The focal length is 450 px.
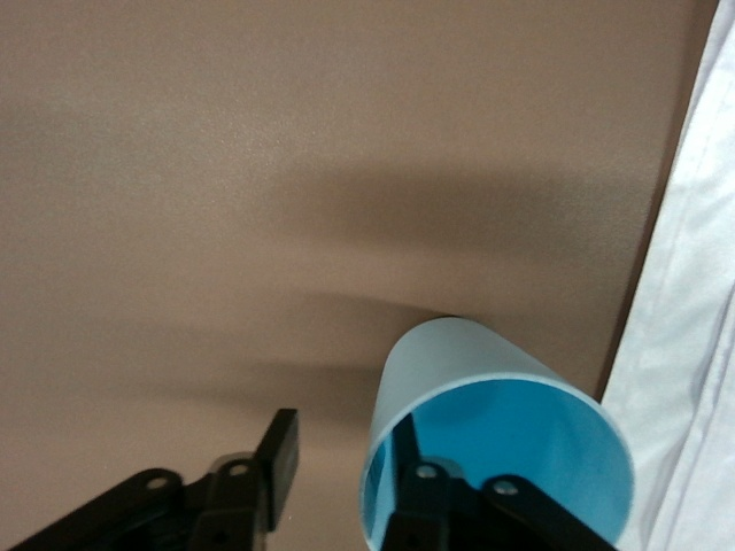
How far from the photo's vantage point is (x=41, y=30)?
6.70 inches

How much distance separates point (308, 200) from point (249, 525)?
12.7 cm

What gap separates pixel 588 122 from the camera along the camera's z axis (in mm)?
179

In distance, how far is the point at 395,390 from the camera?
0.136 meters

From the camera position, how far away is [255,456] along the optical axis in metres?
0.127

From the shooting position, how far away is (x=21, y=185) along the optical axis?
0.598 feet

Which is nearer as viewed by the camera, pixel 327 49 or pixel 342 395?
pixel 327 49

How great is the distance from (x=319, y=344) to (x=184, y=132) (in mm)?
105

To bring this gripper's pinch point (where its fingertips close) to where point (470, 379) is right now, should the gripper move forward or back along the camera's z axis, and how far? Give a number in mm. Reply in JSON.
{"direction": "back", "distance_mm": 49}

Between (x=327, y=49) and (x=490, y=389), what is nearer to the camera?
(x=327, y=49)

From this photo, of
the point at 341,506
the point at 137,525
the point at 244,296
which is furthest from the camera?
the point at 341,506

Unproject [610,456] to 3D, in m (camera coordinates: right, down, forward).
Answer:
(0.069, 0.051, 0.128)

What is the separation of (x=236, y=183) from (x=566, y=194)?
5.42 inches

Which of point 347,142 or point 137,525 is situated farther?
point 347,142

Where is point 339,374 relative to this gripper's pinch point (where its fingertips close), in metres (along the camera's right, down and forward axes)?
(-0.004, -0.020, 0.037)

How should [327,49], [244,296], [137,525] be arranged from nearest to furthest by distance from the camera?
[137,525], [327,49], [244,296]

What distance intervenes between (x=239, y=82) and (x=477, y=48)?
0.094m

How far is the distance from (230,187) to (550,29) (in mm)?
142

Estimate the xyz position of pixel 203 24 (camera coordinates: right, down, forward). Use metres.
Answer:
(-0.065, -0.099, 0.170)

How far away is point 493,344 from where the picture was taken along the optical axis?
0.153 meters

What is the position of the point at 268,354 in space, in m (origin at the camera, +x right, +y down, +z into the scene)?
(-0.046, 0.033, 0.199)

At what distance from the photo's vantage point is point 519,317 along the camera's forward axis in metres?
0.197

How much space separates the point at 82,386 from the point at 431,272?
0.166 m

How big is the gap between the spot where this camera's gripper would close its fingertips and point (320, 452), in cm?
5.1

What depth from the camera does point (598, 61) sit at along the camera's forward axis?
6.87 inches

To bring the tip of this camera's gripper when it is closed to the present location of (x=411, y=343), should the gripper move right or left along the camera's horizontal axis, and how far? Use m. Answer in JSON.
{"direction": "right", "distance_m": 0.026}

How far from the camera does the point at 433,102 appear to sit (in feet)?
0.582
